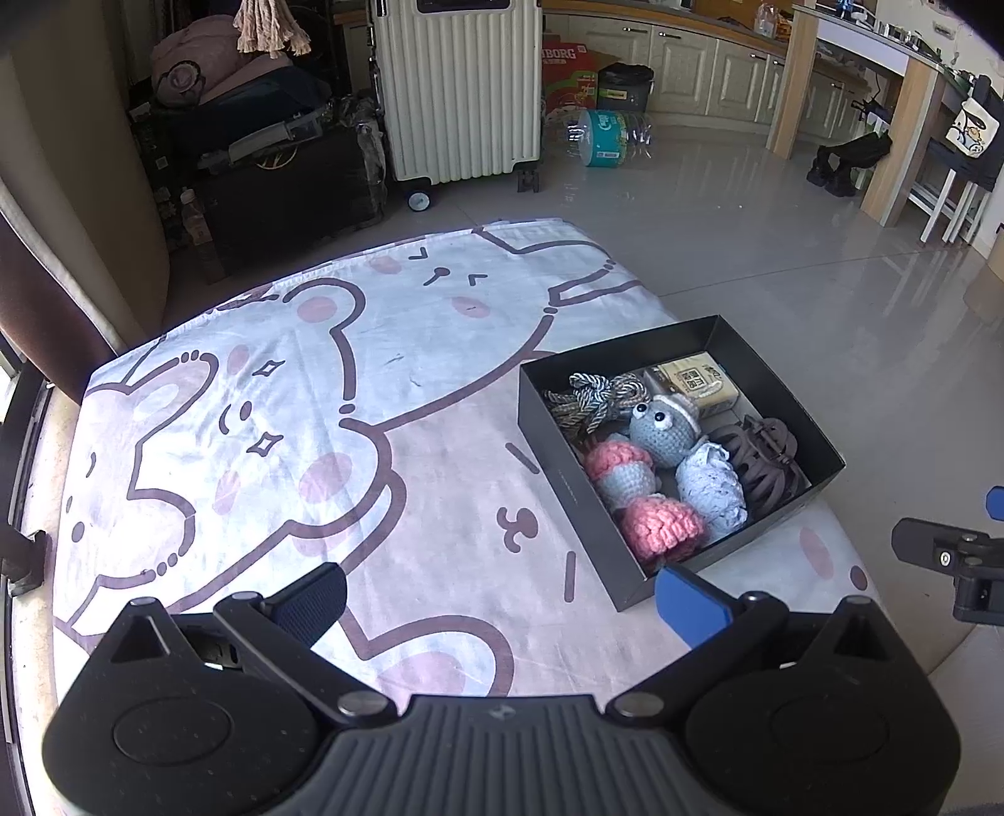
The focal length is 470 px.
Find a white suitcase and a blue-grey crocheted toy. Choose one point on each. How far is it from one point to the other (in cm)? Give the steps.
White suitcase: at (458, 66), depth ≈ 70.3 cm
Blue-grey crocheted toy: at (664, 426), depth ≈ 31.7 cm
Offset across the image ≈ 80.1 cm
Depth offset = 70.3 - 31.7 = 38.6 cm
Distance = sqrt(offset across the image^2 + depth offset^2) = sqrt(80.1^2 + 38.6^2) = 88.9 cm
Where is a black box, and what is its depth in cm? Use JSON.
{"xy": [643, 349], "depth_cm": 37.0}
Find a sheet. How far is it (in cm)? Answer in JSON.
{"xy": [336, 412], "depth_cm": 39.5}
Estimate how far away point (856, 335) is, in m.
0.739
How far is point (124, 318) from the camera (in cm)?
47.8
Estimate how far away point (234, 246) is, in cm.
76.3
